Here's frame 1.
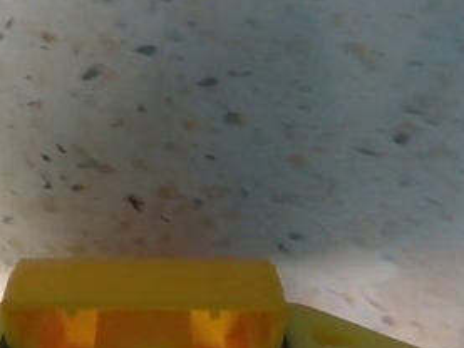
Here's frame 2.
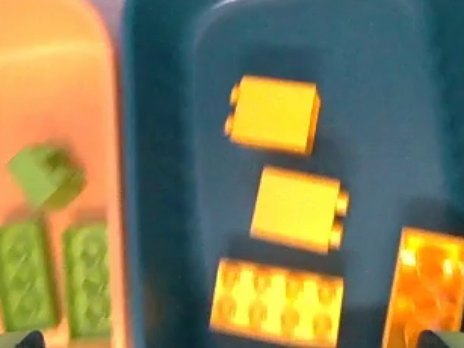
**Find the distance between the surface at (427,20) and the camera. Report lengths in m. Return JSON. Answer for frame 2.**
{"result_m": 0.308}

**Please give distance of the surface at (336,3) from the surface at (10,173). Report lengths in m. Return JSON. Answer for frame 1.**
{"result_m": 0.052}

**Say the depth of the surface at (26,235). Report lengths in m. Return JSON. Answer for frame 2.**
{"result_m": 0.340}

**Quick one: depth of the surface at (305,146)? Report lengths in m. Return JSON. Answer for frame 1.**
{"result_m": 0.099}

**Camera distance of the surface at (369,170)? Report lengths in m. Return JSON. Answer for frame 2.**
{"result_m": 0.313}

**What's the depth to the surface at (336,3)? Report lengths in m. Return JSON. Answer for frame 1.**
{"result_m": 0.088}

